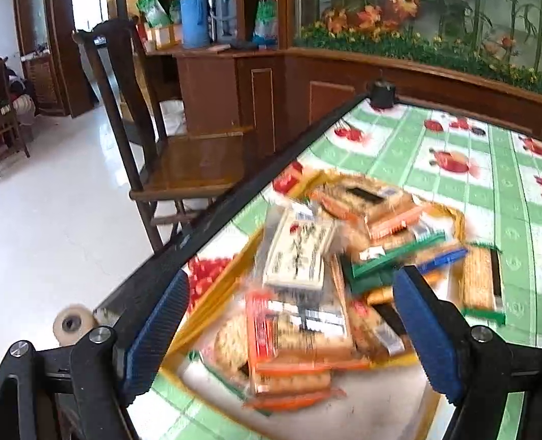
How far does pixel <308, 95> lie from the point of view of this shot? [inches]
57.1 in

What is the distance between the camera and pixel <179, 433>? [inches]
7.4 in

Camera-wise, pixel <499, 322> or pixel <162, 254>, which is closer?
pixel <499, 322>

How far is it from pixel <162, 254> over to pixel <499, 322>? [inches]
13.9 in

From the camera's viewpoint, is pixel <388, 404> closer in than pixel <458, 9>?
yes

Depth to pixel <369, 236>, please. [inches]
9.9 in

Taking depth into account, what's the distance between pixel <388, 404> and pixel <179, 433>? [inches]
6.1 in

